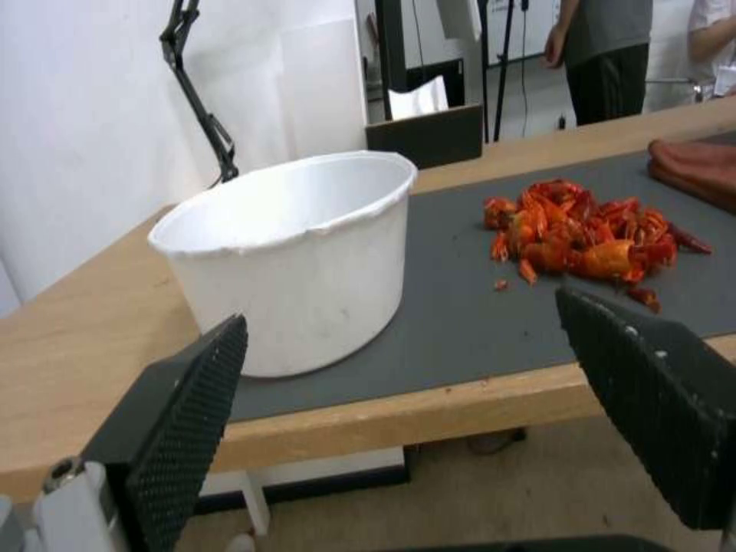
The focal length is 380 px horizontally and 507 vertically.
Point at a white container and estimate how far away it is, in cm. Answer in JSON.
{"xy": [295, 256], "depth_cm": 24.7}
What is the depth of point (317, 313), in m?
0.272
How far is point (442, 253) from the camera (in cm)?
43.3
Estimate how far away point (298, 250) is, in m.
0.246
